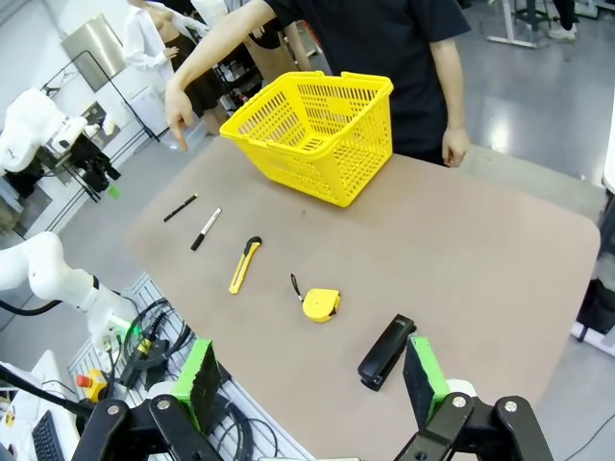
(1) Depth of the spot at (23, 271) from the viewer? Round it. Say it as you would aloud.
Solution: seventy centimetres
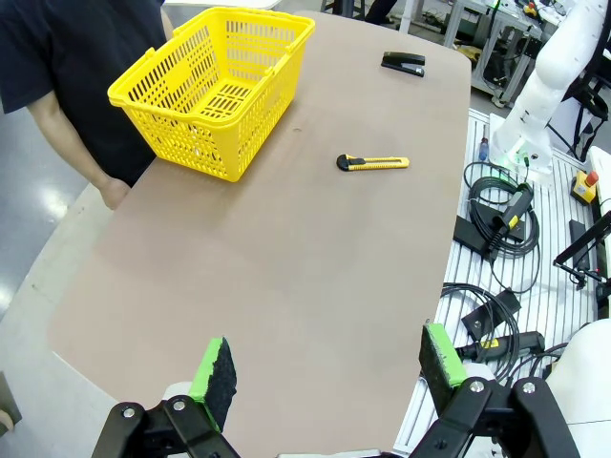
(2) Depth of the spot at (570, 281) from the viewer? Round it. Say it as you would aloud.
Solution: seventy centimetres
